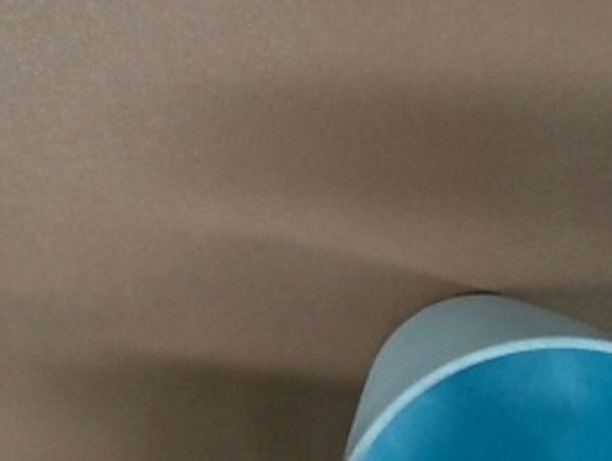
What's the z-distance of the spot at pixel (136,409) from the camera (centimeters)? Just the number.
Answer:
23.6
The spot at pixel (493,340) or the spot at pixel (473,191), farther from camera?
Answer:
spot at pixel (473,191)
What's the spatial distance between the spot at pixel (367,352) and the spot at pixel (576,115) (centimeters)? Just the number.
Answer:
7.9
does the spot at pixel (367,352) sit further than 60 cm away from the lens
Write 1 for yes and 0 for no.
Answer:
0
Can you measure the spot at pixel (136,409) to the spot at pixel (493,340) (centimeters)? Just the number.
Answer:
11.2
